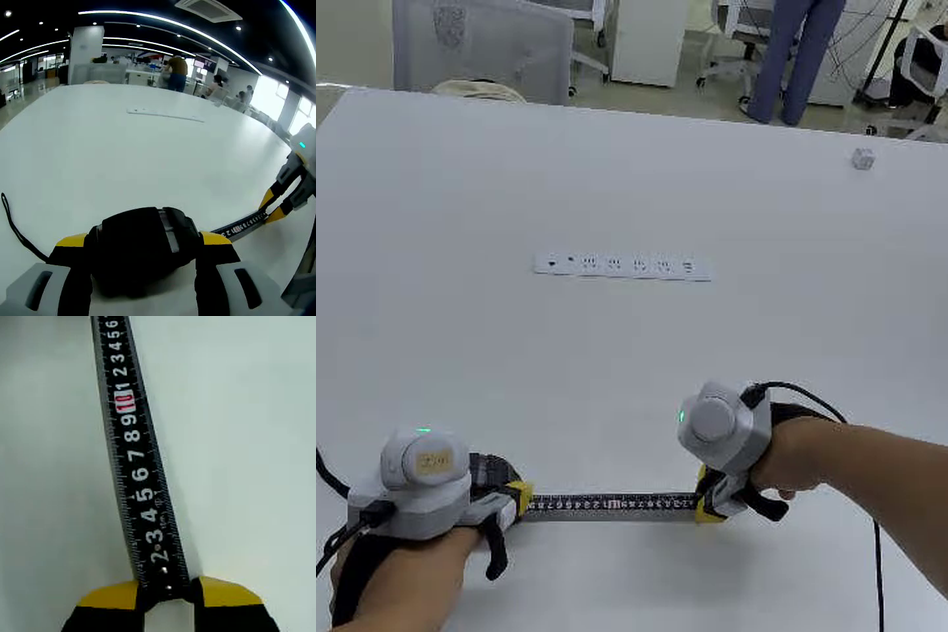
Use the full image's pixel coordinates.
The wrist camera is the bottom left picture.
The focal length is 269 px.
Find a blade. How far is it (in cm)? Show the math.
Position in the image: (133, 457)
Opposite edges: (109, 451), (157, 442)
Apparent span = sqrt((157 - 109)**2 + (451 - 442)**2) = 49 px
Physical span ~ 2.3 cm
Depth = focal length * physical span / apparent span = 269 * 2.3 / 49 = 12.6 cm
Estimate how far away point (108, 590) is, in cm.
9.1
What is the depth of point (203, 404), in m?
0.149
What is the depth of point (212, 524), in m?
0.133
